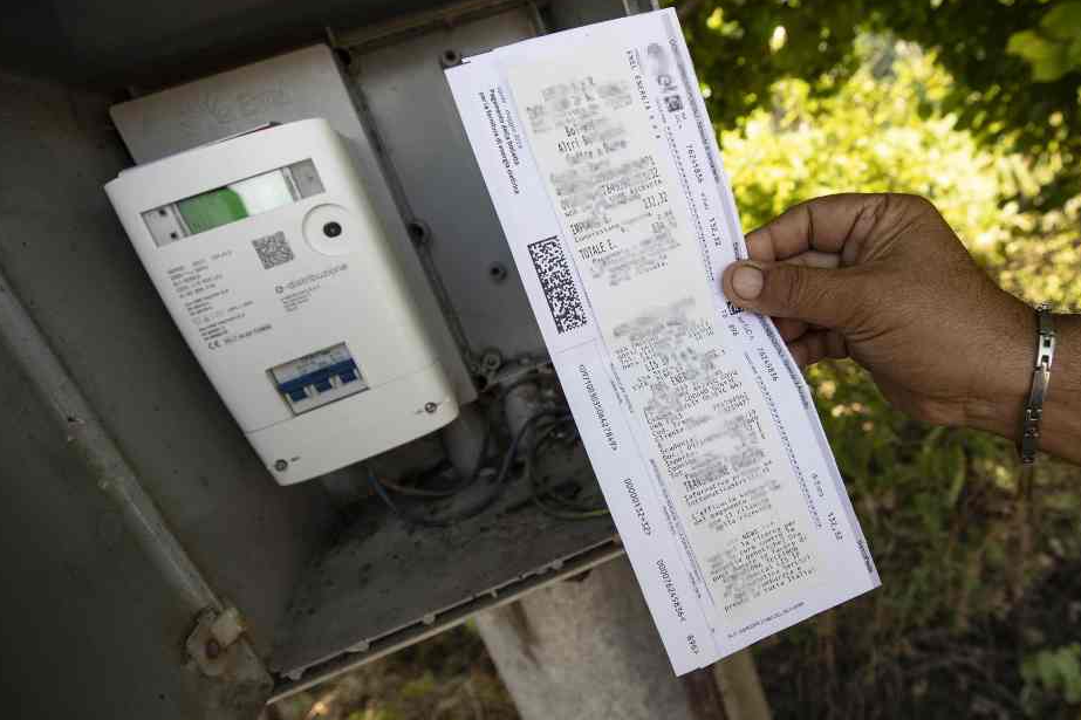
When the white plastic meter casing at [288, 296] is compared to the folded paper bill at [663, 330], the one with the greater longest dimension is the folded paper bill.
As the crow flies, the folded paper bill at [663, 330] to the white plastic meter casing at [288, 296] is 18.3 centimetres.
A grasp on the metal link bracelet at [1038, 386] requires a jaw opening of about 0.9 centimetres.
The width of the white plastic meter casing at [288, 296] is 10.8 centimetres.
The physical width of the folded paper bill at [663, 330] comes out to 9.2 centimetres.
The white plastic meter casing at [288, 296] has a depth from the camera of 39.8 centimetres.
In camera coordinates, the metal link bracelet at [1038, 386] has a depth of 39.9 centimetres.
